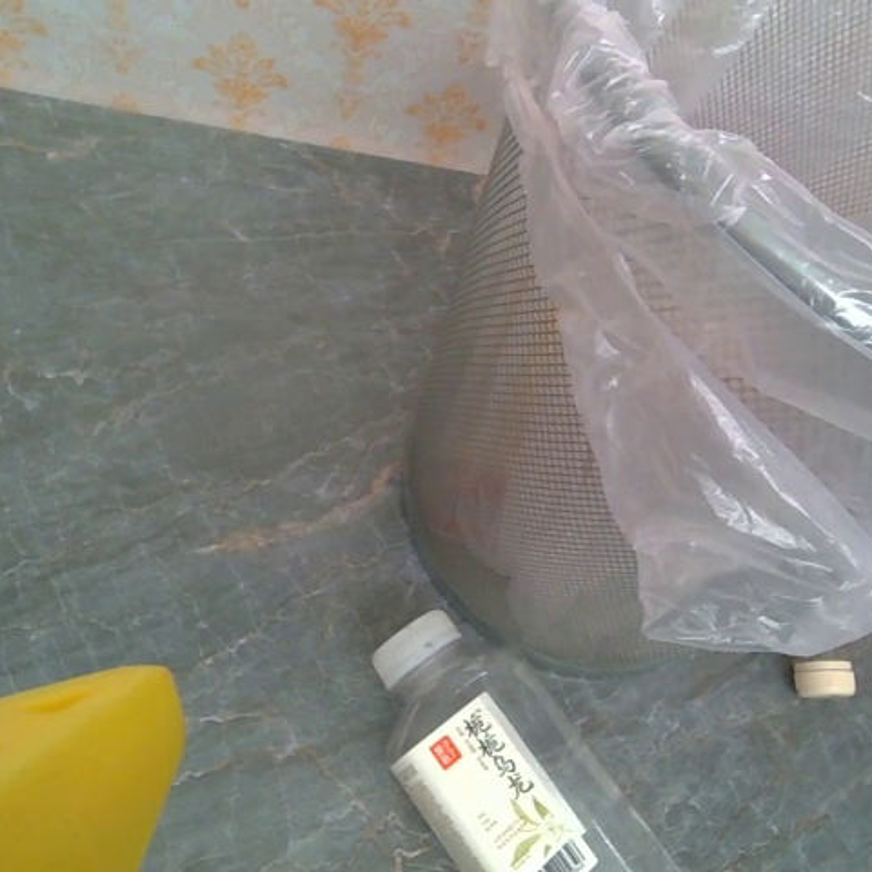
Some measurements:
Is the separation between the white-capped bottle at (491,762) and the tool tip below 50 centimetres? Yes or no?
Yes.
